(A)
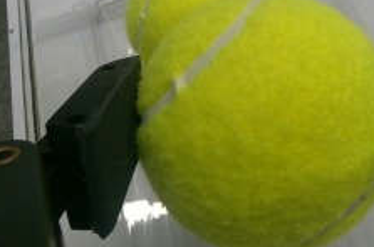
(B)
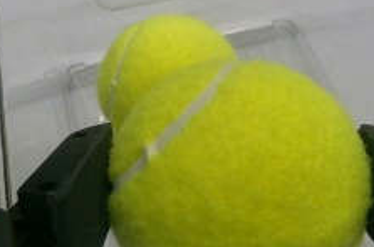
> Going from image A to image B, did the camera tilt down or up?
Up.
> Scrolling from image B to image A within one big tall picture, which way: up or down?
Down.
